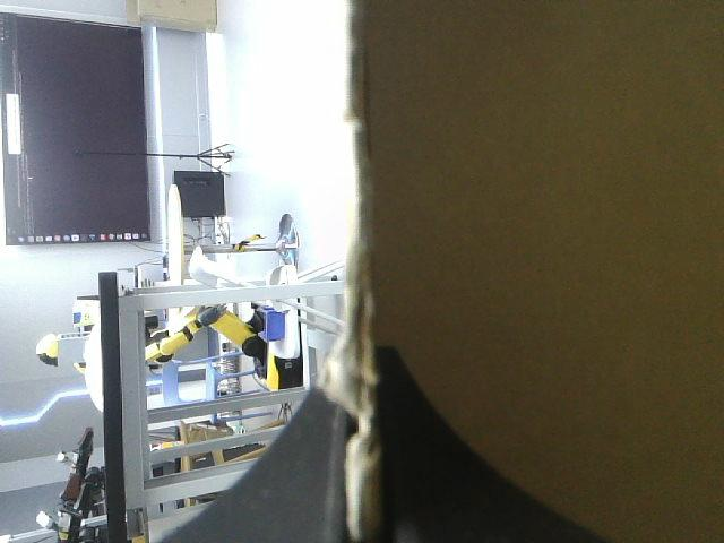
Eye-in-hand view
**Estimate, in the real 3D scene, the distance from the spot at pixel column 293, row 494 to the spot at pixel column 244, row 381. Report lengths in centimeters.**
~497.8 centimeters

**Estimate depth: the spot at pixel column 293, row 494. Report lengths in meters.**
~0.068 meters

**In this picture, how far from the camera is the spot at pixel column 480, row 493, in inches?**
~2.6 inches

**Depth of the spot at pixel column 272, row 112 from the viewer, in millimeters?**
~4021 millimeters

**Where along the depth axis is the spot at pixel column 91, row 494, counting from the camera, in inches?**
~81.4 inches

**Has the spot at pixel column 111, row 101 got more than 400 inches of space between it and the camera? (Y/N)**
N

